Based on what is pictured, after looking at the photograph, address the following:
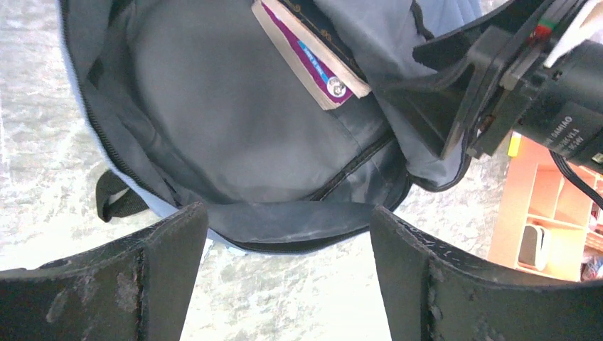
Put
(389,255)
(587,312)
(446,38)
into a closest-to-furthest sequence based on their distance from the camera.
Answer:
(587,312), (389,255), (446,38)

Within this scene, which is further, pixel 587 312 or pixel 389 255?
pixel 389 255

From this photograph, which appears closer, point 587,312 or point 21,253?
point 587,312

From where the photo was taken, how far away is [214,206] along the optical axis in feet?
0.901

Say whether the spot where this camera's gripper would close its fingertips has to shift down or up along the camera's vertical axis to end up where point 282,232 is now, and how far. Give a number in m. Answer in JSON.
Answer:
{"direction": "down", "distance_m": 0.032}

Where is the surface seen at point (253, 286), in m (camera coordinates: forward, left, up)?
(0.334, 0.051, -0.125)

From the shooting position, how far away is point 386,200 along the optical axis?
364mm

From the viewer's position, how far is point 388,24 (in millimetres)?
275

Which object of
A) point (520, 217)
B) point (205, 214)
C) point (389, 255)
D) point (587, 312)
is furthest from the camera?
point (520, 217)

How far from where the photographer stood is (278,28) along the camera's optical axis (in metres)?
0.305

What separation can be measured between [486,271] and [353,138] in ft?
0.962

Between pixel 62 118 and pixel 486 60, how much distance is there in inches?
12.50

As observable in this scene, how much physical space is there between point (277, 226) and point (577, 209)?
1.516 feet

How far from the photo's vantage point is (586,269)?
0.556m

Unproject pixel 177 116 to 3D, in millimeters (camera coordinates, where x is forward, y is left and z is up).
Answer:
(274, 110, 50)

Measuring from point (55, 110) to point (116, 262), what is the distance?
259mm

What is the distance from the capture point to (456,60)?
0.235m

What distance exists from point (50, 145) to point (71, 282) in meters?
0.266

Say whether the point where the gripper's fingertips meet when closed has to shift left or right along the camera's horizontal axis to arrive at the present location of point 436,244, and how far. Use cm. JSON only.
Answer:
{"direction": "right", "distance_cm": 4.8}

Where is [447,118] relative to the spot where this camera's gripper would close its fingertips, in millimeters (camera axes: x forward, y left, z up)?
(52, -103, 53)

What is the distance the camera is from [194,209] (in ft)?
0.432

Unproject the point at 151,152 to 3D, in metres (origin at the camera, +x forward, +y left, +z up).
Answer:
(0.266, 0.130, 0.017)

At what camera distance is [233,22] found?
0.989ft

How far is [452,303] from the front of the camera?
68 millimetres

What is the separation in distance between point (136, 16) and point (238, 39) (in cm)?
9.1

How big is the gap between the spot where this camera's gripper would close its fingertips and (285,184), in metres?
0.170

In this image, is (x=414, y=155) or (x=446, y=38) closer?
(x=446, y=38)
